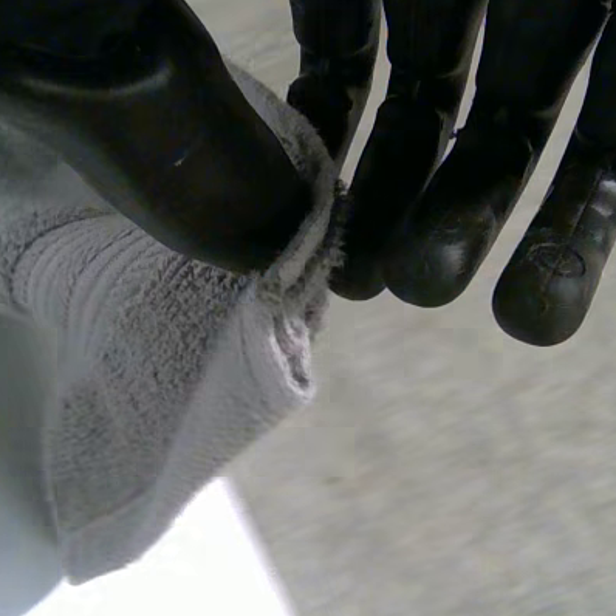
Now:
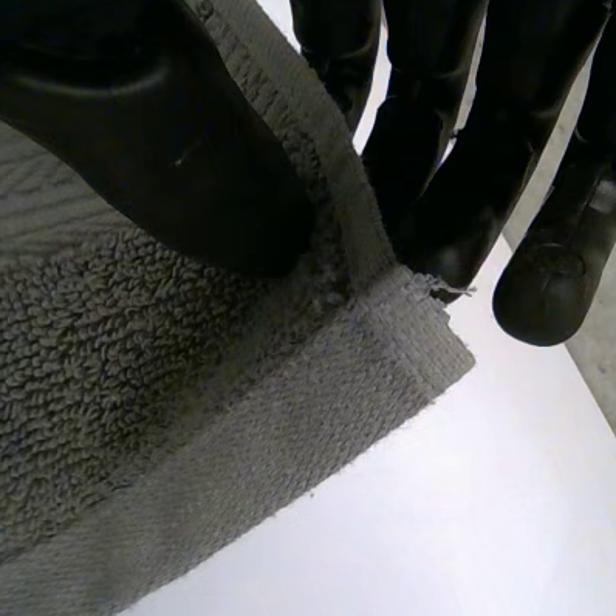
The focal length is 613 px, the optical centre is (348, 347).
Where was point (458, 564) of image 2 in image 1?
out of view
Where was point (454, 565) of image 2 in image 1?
out of view
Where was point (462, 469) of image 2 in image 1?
out of view
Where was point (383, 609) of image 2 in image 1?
out of view
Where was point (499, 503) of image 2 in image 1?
out of view
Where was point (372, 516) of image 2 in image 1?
out of view
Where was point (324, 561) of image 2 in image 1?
out of view
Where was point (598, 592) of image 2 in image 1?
out of view
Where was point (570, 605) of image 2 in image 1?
out of view
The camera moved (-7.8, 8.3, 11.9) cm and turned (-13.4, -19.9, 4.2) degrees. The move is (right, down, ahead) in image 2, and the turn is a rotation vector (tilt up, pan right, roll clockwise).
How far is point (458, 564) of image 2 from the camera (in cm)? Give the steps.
Match in image 1: out of view, so can't triangulate
Estimated depth ~ 27.8 cm
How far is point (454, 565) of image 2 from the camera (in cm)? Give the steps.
Match in image 1: out of view, so can't triangulate
Estimated depth ~ 27.4 cm
